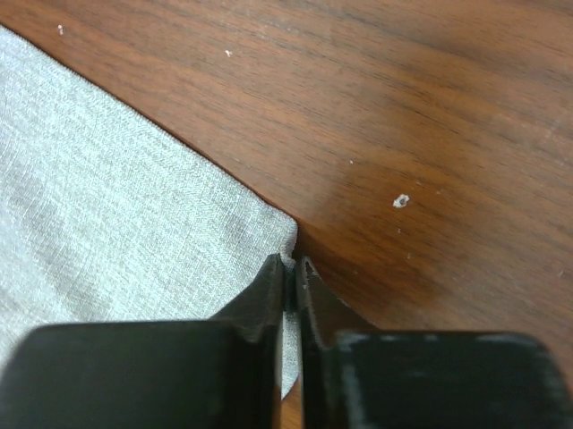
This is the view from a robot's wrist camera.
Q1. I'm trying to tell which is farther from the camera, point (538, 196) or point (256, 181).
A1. point (256, 181)

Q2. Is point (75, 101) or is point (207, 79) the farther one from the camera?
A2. point (75, 101)

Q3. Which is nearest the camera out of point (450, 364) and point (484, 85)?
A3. point (450, 364)

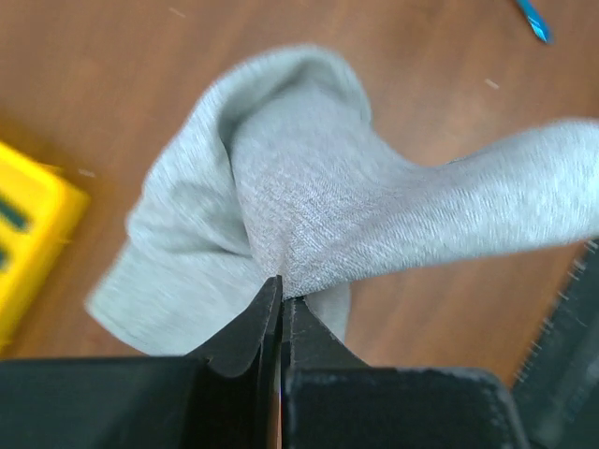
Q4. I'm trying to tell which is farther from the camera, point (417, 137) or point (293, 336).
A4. point (417, 137)

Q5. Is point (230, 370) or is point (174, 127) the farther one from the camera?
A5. point (174, 127)

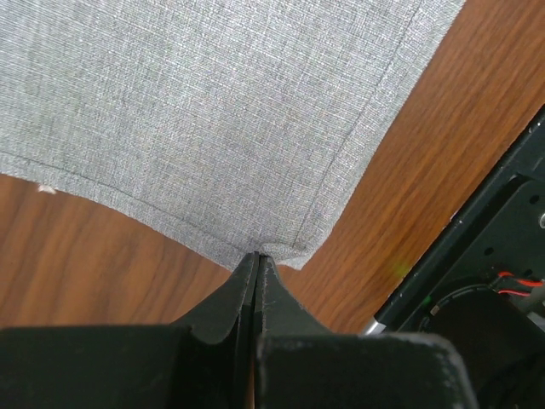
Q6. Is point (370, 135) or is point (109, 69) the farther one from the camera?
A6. point (370, 135)

